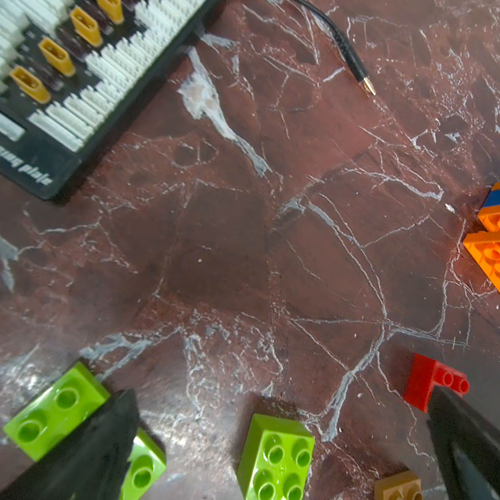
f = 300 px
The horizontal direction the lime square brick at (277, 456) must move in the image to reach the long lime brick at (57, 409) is left.
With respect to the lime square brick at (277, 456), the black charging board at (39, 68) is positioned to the left in the frame.
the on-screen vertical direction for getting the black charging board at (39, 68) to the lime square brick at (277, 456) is down
